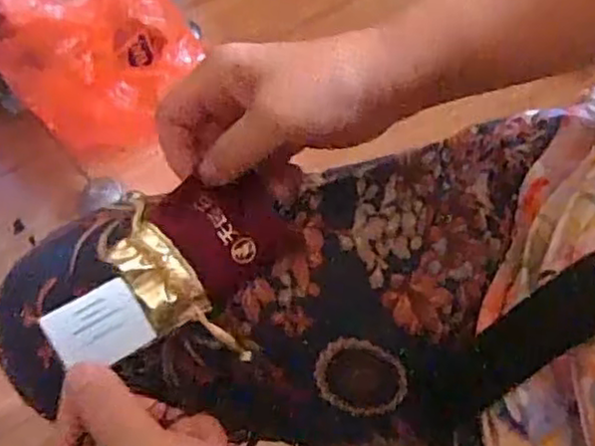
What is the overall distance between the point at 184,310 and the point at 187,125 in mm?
95

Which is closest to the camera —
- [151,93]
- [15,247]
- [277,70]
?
[277,70]

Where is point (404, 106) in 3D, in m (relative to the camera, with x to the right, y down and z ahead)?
(0.056, -0.061, 0.357)

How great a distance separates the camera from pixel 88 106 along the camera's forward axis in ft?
2.882

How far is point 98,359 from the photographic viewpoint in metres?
0.308

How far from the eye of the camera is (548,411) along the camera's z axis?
31.0 centimetres

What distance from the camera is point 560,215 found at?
35.2 cm

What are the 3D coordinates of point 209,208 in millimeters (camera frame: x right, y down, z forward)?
(-44, -7, 352)

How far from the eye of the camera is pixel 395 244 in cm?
37.2

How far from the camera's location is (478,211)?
38.1 cm

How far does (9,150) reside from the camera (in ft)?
3.215

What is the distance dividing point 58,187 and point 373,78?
705 mm

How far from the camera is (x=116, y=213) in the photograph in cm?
38.1

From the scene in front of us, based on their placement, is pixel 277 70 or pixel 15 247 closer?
pixel 277 70

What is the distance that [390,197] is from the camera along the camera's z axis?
1.256 ft

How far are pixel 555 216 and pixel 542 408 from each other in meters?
0.100

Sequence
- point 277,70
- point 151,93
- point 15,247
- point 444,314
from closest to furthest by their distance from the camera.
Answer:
point 277,70, point 444,314, point 151,93, point 15,247

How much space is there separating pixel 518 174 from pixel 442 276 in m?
0.083

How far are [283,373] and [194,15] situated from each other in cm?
79.2

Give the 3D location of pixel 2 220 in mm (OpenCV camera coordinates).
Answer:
(-386, -4, 919)

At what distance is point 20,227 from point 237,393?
0.622 m

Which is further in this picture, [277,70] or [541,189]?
[541,189]

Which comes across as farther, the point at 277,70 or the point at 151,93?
the point at 151,93
